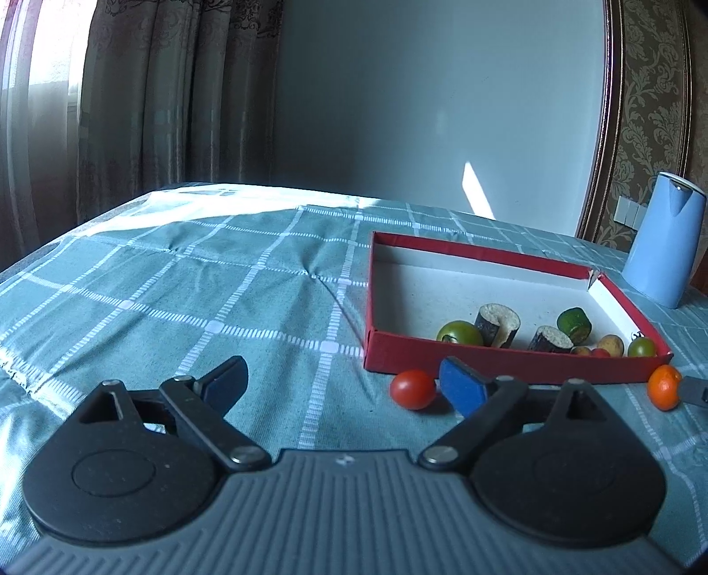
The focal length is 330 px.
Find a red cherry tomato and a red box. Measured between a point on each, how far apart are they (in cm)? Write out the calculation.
Red cherry tomato: at (411, 390), depth ≈ 17.6 cm
Red box: at (424, 284), depth ≈ 32.5 cm
Difference across the image ≈ 7.1 cm
Depth difference = 32.5 - 17.6 = 14.9 cm
Total distance = √(difference across the image² + depth difference²) = √(7.1² + 14.9²) = 16.5 cm
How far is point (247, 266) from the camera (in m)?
0.318
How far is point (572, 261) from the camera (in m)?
0.475
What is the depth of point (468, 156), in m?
1.010
